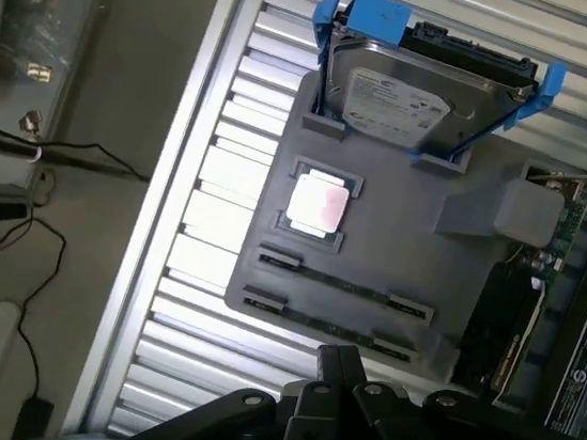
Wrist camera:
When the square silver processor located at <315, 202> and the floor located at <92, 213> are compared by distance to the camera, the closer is the square silver processor.
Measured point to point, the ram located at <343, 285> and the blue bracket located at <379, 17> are 20.9 centimeters apart.
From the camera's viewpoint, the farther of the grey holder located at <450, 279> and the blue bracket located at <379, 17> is the grey holder.
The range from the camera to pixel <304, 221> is 33.1 centimeters.
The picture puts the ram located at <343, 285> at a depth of 34.0 centimeters.
